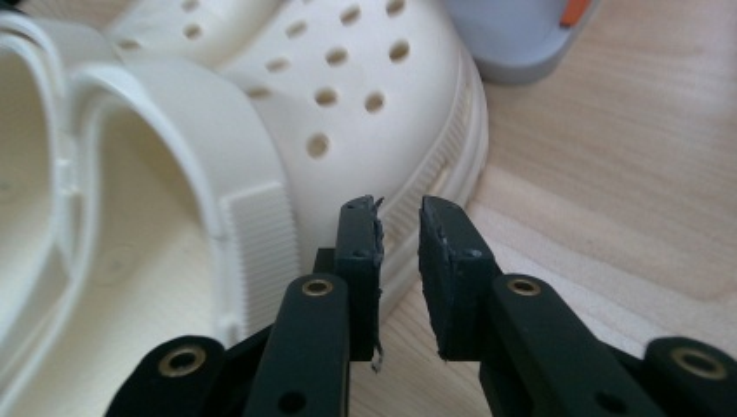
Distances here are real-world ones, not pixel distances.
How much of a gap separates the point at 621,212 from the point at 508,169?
47 mm

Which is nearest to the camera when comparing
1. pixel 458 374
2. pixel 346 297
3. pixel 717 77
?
pixel 346 297

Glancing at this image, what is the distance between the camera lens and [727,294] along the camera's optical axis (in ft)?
0.42

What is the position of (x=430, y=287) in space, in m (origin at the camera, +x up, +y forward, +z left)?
(-0.018, 0.087, -0.014)

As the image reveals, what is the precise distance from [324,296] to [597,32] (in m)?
0.20

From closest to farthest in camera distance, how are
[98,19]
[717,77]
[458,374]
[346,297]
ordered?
[346,297] < [458,374] < [717,77] < [98,19]

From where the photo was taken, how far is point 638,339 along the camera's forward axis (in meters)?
0.13

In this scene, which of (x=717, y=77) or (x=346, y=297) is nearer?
(x=346, y=297)

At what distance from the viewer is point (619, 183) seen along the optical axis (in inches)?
6.03

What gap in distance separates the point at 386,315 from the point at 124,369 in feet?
0.39

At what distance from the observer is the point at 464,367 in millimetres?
140

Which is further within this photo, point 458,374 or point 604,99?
point 604,99

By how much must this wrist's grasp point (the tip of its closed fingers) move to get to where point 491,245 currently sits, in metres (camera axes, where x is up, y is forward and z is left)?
(-0.009, 0.044, -0.042)

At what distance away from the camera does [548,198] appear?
0.519 feet

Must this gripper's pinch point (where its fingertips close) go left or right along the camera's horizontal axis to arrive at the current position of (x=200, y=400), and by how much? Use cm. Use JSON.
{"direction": "left", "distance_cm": 3.1}

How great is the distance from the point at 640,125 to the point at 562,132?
0.03m

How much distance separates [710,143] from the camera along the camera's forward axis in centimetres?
15.0

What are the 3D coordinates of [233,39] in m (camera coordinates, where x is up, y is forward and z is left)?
(0.081, 0.180, 0.064)

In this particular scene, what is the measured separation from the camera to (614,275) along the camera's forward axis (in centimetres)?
14.0

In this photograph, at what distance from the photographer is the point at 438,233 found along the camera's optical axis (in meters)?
0.08

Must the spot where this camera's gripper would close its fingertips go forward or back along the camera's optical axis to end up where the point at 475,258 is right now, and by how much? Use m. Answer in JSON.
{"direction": "back", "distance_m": 0.040}

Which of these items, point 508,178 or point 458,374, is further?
point 508,178

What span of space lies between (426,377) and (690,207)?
0.12 metres

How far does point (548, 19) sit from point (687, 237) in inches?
4.57

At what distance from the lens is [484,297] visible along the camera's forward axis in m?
0.07

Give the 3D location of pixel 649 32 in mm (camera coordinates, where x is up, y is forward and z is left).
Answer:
(84, 180, -135)

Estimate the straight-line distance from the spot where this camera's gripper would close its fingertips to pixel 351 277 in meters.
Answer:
0.04
